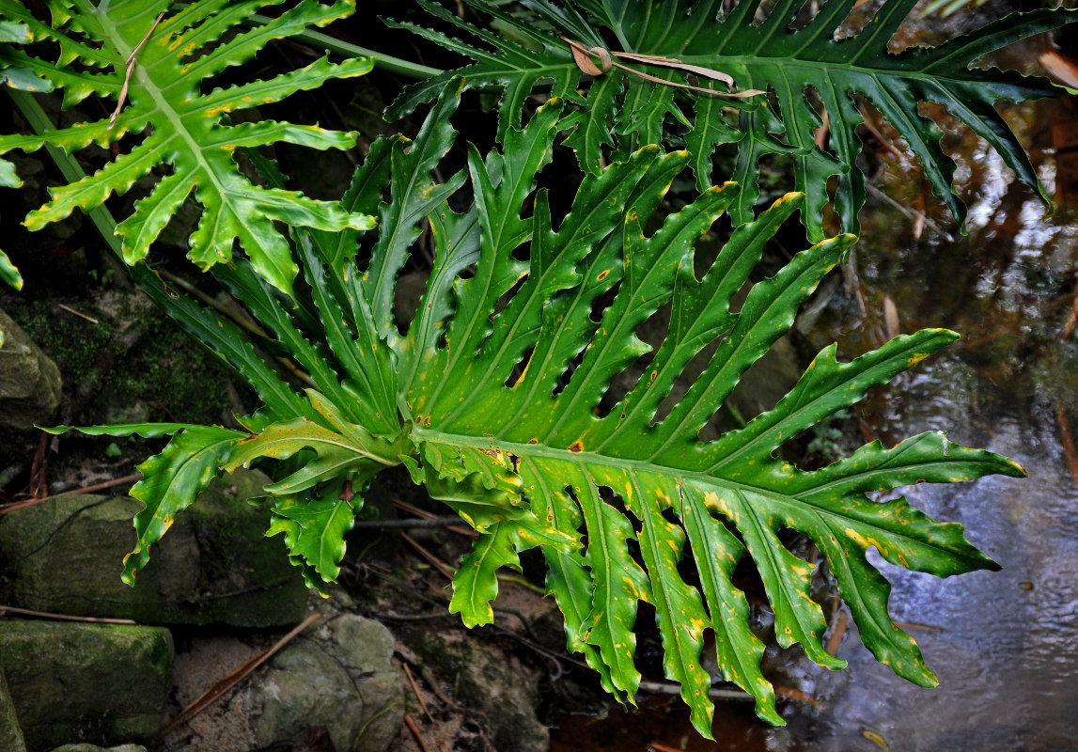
### How far off is the thin stick at pixel (235,679) from the leaf midrib at pixel (653,469)? [cm]
49.8 centimetres

### So how far away from us is the leaf midrib at pixel (653,469) in this picture? [cm]
81.5 centimetres

### Is the thin stick at pixel (235,679) less than 53 centimetres out from the lens? (Y/N)
N

### Would you say the philodendron leaf at pixel (652,455) is behind point (171,594), depth-wise, from the camera's view? (Y/N)
N

### What is the distance between the camera and point (636,291)? [cm]
79.9 centimetres

### Please estimate how far the philodendron leaf at pixel (652,455) lies from point (171,594). [cm]
50.4 centimetres

